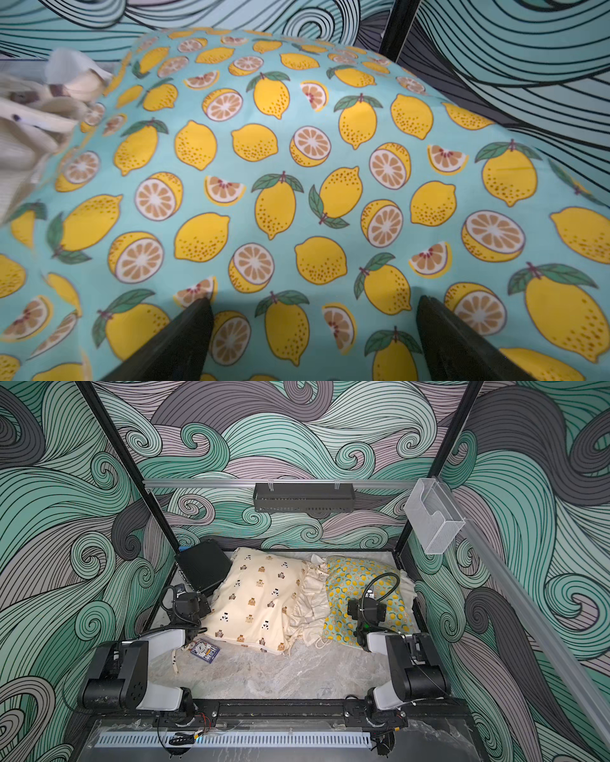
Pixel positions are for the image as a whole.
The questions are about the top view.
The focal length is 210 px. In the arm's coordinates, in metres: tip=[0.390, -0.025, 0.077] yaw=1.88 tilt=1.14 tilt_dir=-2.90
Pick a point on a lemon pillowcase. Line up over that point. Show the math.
Lemon pillowcase: at (296, 165)
Going straight down, the gripper lands at: (307, 311)
Gap right in the image ≈ -0.010 m
Gap up in the image ≈ 0.059 m
Image right, in the arm's axes = (cos(yaw), sin(yaw)) = (cos(1.88), sin(1.88)) = (-0.304, 0.953)
Image up, in the arm's axes = (-sin(yaw), cos(yaw)) = (-0.953, -0.304)
Move = gap right * image right + gap up * image up = -0.010 * (-0.304, 0.953) + 0.059 * (-0.953, -0.304) = (-0.053, -0.027) m
New position = tip + move = (0.390, -0.025) + (-0.053, -0.027) = (0.337, -0.052) m
Length of the move = sqrt((-0.053)^2 + (-0.027)^2) = 0.059 m
Lined up to begin with (within 0.02 m)? 0.059 >= 0.02, so no
